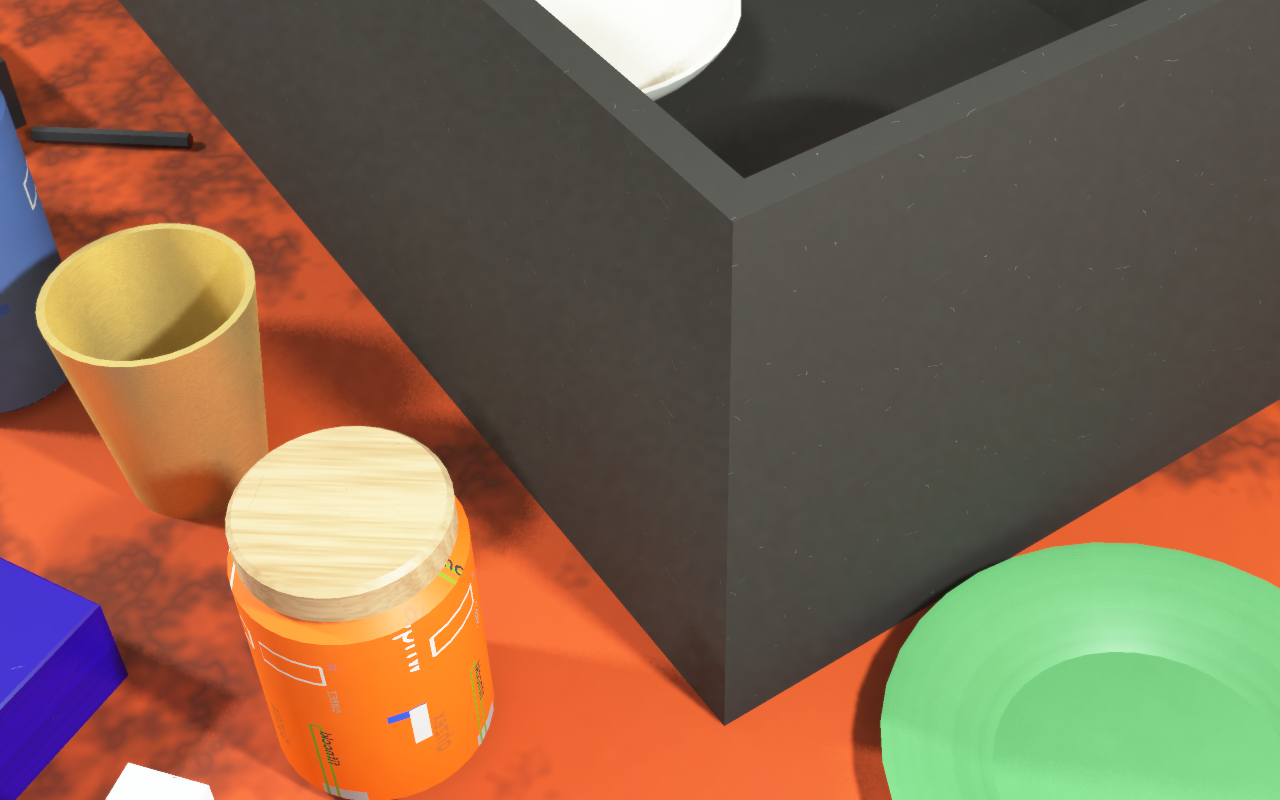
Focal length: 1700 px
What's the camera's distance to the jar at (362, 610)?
48.7 cm
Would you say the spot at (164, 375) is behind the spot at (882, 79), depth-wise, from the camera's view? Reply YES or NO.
NO
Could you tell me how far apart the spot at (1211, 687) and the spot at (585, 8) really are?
39.6 cm
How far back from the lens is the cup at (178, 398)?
59.3 cm
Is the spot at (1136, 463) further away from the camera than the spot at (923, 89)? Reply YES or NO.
NO
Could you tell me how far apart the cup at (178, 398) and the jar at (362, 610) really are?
14.7 cm
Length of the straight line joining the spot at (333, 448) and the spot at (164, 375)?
9.6 cm
